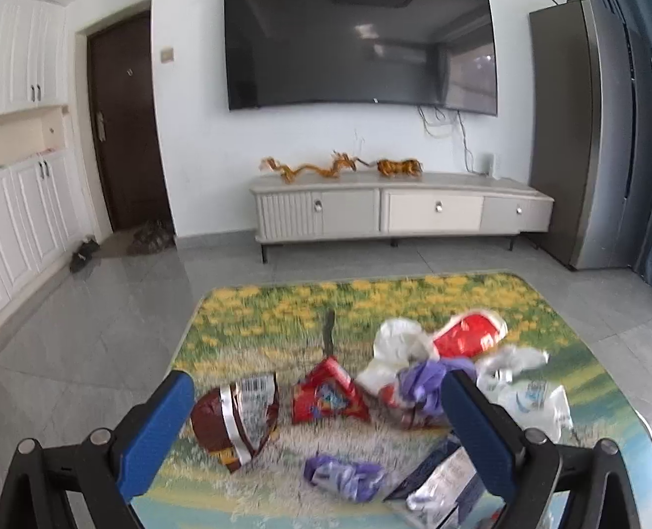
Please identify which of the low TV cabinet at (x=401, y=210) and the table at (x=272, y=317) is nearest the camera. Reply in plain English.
Between the low TV cabinet at (x=401, y=210) and the table at (x=272, y=317), the one more in the foreground is the table.

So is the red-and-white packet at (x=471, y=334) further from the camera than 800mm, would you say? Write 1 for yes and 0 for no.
0

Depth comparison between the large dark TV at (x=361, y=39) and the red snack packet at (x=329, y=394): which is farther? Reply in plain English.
Of the large dark TV at (x=361, y=39) and the red snack packet at (x=329, y=394), the one farther from the camera is the large dark TV.

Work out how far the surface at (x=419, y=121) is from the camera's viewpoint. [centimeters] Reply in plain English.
In this image, the depth of the surface at (x=419, y=121) is roughly 159.8cm.

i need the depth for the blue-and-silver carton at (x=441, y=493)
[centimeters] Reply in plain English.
The blue-and-silver carton at (x=441, y=493) has a depth from the camera of 18.8cm.

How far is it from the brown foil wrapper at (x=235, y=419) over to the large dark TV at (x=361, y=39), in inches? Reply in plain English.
The large dark TV at (x=361, y=39) lies at a distance from the brown foil wrapper at (x=235, y=419) of about 68.6in.

